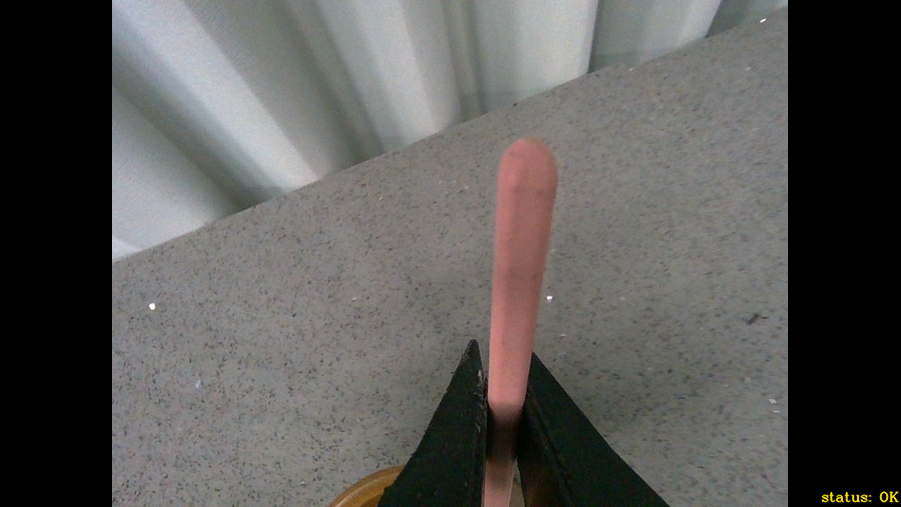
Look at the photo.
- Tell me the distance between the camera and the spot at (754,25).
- Depth: 0.358 meters.
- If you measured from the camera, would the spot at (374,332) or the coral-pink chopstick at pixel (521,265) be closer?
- The coral-pink chopstick at pixel (521,265) is closer to the camera.
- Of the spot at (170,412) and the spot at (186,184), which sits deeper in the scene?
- It would be the spot at (186,184).
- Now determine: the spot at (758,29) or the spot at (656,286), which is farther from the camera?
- The more distant is the spot at (758,29).
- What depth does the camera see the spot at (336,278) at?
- Around 0.316 meters.
